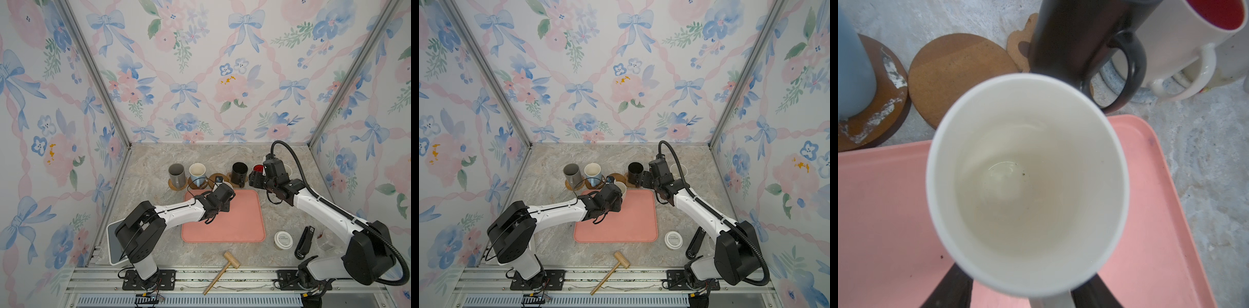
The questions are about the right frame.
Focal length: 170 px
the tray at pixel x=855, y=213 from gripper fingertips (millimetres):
138
